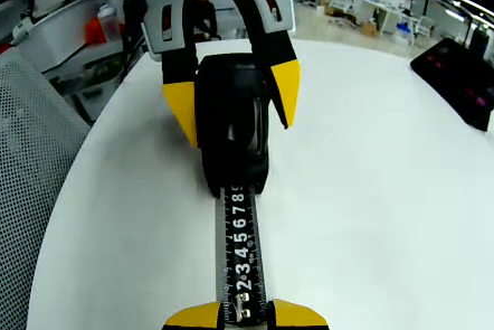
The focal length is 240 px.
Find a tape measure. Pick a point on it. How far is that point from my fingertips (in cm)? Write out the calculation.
Where the fingertips would meet: pixel (252, 293), depth ~ 12.5 cm
Tape measure: pixel (241, 270), depth ~ 12.8 cm
Ahead = object depth - fingertip depth = 12.8 - 12.5 = 0.3 cm
Right of the fingertips ~ -0.6 cm
Down from the fingertips ~ -1.4 cm
Distance = sqrt(ahead**2 + right**2 + down**2) = sqrt(0.3**2 + (-0.6)**2 + (-1.4)**2) = 1.6 cm
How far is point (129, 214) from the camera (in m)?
0.16
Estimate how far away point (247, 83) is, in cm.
13.6
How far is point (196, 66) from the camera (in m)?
0.14
